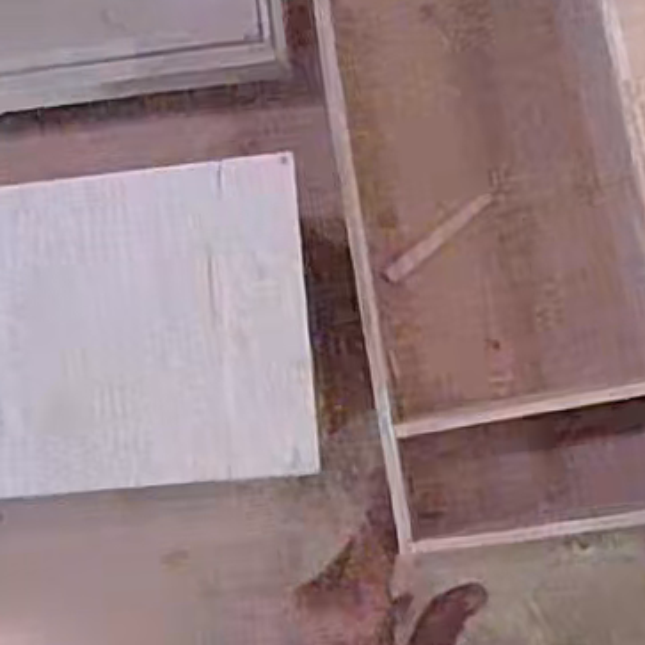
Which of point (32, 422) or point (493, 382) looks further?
point (493, 382)

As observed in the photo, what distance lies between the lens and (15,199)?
18.61 inches

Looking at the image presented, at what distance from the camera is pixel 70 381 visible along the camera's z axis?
47.3 cm

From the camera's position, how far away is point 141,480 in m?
0.466

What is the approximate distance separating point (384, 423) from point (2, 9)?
302 mm

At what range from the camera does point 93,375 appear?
47.1 centimetres

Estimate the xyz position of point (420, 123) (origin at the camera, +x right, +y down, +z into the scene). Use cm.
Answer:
(5.4, -11.0, 59.2)

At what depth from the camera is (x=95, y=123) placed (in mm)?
584

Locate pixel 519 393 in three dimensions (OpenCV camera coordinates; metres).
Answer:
(0.103, 0.037, 0.569)

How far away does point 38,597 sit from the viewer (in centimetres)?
60.3

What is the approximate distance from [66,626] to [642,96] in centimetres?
42.7

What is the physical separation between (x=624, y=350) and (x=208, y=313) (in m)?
0.231

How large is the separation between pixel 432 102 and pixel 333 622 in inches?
11.27

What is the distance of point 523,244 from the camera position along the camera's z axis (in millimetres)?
582

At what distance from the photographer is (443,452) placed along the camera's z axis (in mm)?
563

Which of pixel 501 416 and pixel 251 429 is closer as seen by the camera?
pixel 251 429

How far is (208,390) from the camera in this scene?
46.2 cm

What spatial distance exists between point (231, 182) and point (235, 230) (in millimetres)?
21

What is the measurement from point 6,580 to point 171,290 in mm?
235

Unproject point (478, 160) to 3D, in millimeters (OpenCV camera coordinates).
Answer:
(86, -89, 589)
